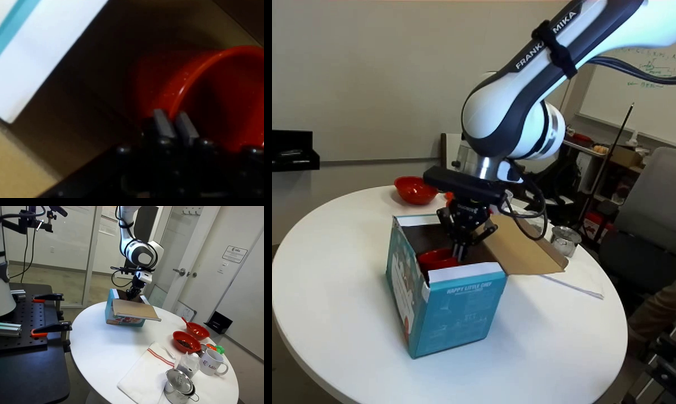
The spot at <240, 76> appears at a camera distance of 21.4cm.
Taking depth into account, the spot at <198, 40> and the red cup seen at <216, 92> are 7.1cm apart.
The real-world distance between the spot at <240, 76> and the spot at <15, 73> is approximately 16.0cm.
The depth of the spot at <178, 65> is 18.1cm.
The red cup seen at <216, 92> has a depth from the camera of 23.8cm.
